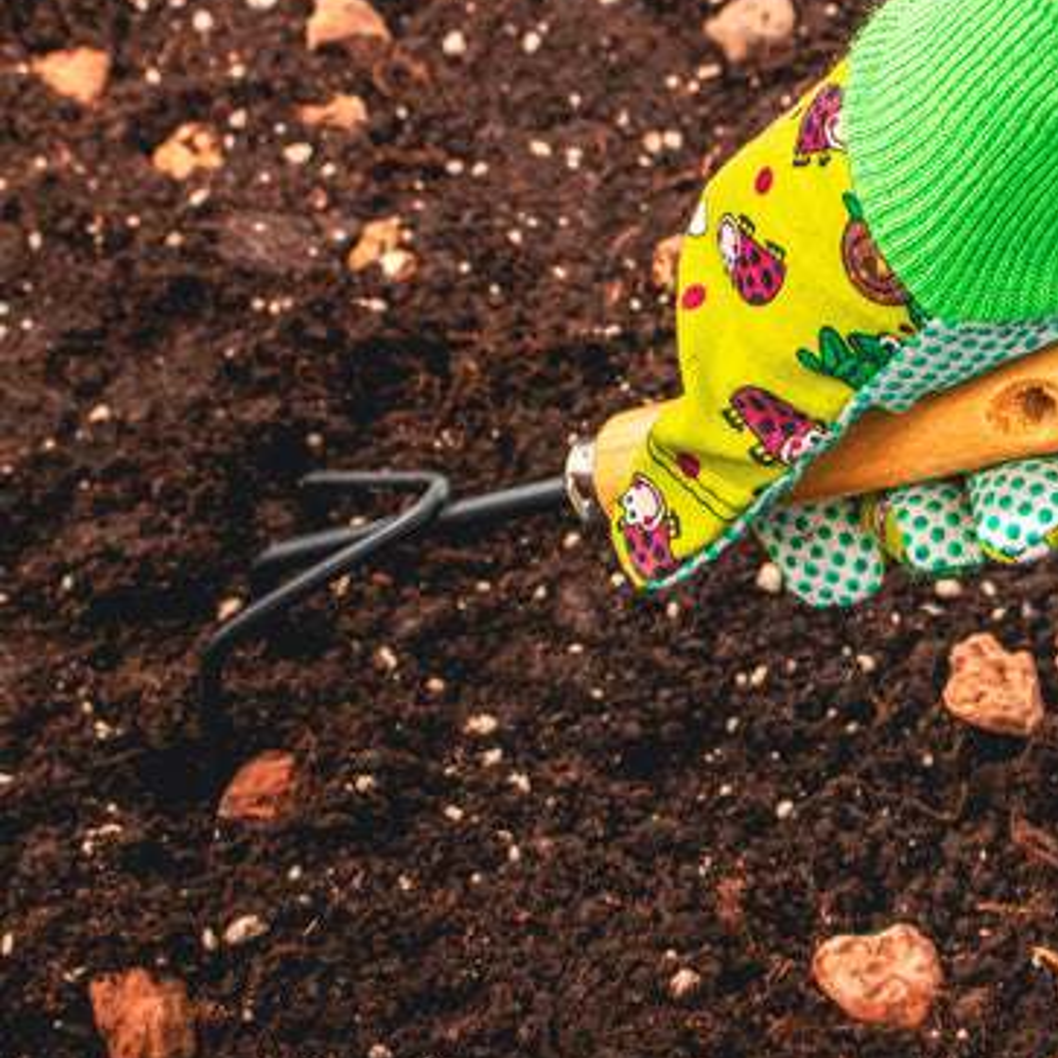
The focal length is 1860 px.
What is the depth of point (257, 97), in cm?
59.7
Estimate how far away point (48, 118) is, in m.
0.588
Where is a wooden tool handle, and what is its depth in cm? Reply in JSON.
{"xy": [983, 415], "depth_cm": 34.8}
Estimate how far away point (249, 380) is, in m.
0.545
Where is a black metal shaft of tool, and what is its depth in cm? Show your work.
Position in the image: (444, 523)
Edge pixels: (255, 561), (566, 491)
Size in pixels = sqrt((566 - 255)^2 + (561 - 491)^2) = 319 px
Actual size: about 7.7 cm
Depth = focal length * actual size / size in pixels = 1860 * 7.7 / 319 = 44.9 cm
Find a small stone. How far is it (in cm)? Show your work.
Position in the image: (881, 974)
Edge pixels: (811, 966), (939, 983)
Size in pixels = sqrt((939 - 811)^2 + (983 - 966)^2) = 129 px
Actual size: about 3.2 cm
Depth = focal length * actual size / size in pixels = 1860 * 3.2 / 129 = 46.1 cm
